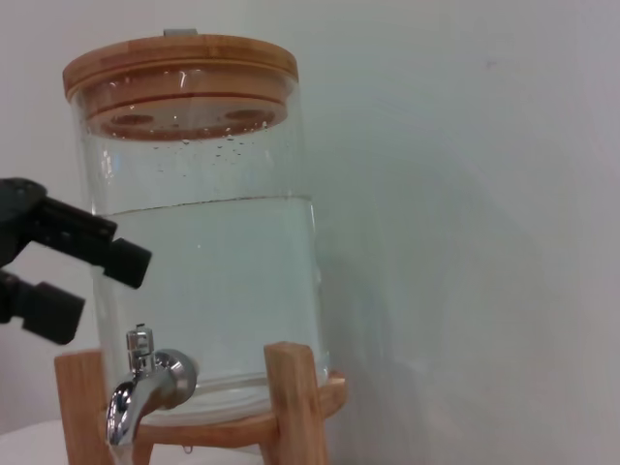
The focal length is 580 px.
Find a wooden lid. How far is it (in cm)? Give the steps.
Location: (142, 53)
Endpoints: (63, 72), (289, 52)
Span in the image = sqrt((289 - 63)^2 + (72 - 52)^2) = 227 px
Real span ≈ 13.9 cm
Distance = focal length * real span / span in the image = 580 * 13.9 / 227 = 35.5 cm
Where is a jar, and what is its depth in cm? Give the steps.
Location: (188, 123)
Endpoints: (175, 36), (228, 420)
Span in the image = sqrt((228 - 175)^2 + (420 - 36)^2) = 388 px
Real span ≈ 22.2 cm
Distance = focal length * real span / span in the image = 580 * 22.2 / 388 = 33.2 cm
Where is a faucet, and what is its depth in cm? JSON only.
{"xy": [160, 382], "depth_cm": 32.1}
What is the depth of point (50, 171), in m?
0.750
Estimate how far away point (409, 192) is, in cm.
45.9
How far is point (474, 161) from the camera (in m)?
0.426
